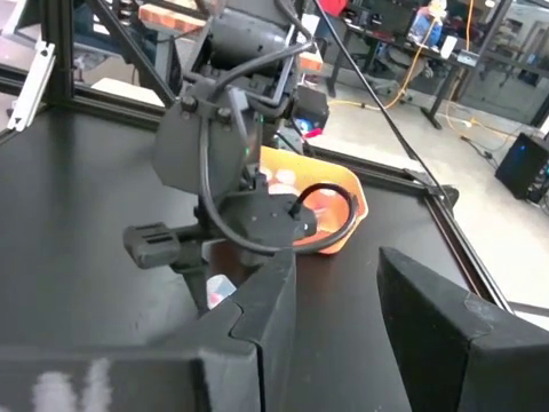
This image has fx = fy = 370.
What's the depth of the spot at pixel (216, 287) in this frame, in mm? 409 millimeters
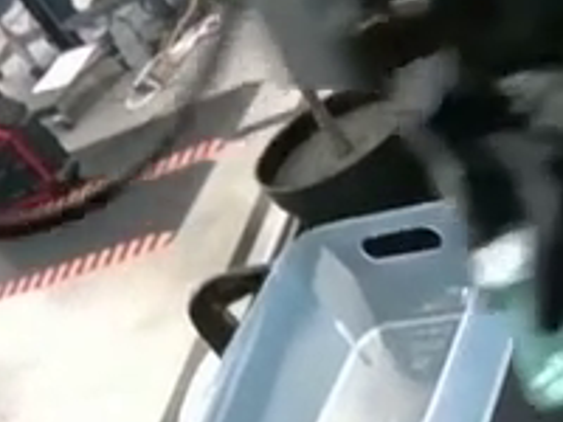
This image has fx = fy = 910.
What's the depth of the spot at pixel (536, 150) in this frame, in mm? 251 millimeters
